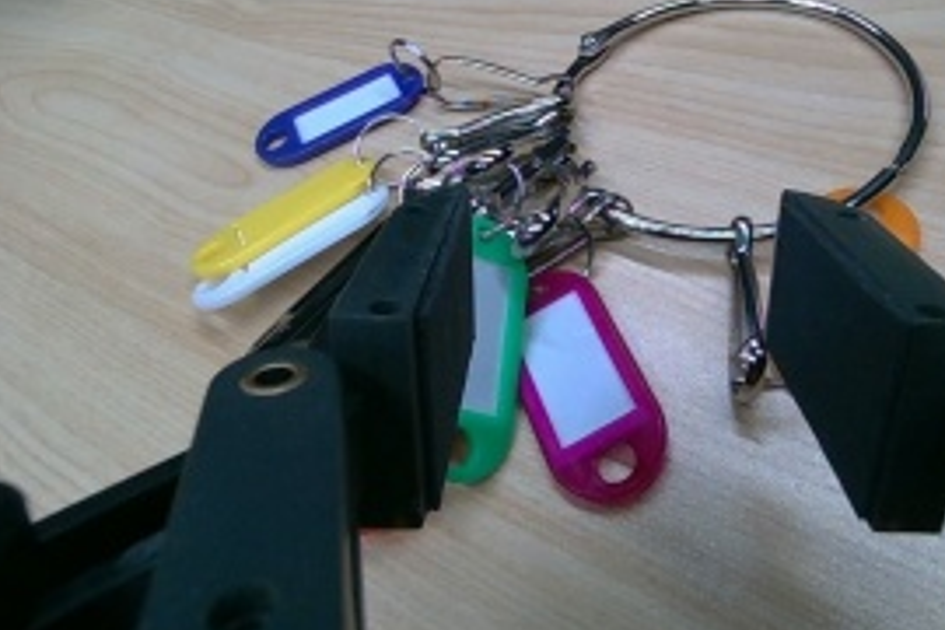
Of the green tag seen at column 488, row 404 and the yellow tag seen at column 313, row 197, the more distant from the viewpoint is the yellow tag.
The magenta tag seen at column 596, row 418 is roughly 2.1 centimeters across.
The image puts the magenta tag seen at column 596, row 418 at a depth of 13.3 centimeters.
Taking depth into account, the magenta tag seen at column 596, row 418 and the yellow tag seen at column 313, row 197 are 8.7 centimeters apart.
